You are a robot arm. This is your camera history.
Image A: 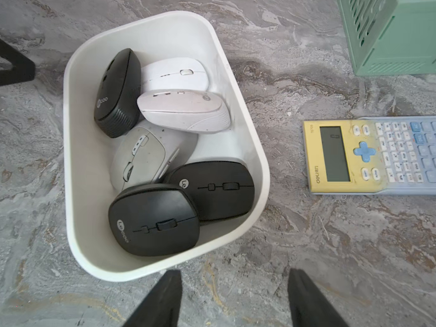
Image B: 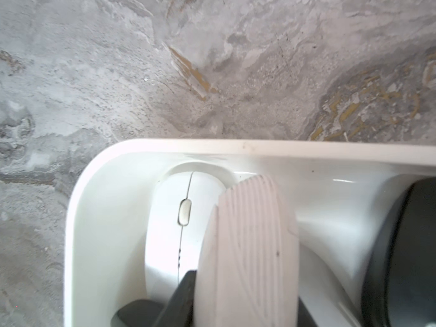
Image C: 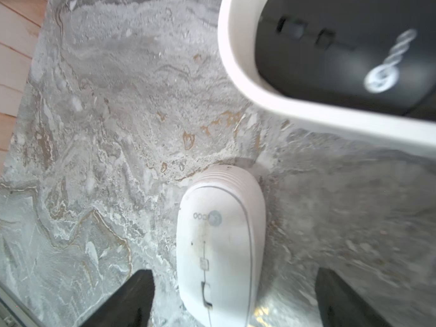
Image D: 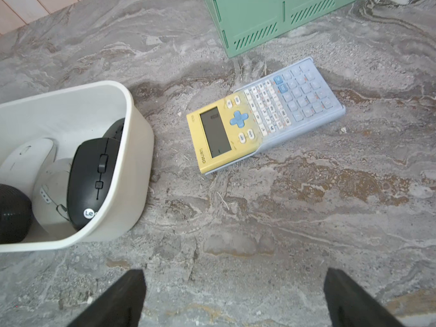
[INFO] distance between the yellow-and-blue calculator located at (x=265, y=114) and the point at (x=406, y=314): 20.0 centimetres
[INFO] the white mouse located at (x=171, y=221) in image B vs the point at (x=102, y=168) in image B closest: The point at (x=102, y=168) in image B
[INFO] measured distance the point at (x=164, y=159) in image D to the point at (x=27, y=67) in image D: 40.8 centimetres
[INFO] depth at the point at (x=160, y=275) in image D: 22.2 centimetres
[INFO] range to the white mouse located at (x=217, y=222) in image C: 13.1 centimetres
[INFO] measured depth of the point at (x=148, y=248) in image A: 19.0 centimetres
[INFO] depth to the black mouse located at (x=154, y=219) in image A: 18.3 centimetres
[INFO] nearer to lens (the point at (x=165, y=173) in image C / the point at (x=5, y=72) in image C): The point at (x=165, y=173) in image C
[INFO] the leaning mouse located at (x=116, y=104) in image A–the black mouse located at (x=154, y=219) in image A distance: 12.1 centimetres
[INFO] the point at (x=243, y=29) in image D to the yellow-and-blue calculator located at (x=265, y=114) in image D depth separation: 3.8 centimetres
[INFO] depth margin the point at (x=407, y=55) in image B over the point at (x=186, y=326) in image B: 4.6 centimetres
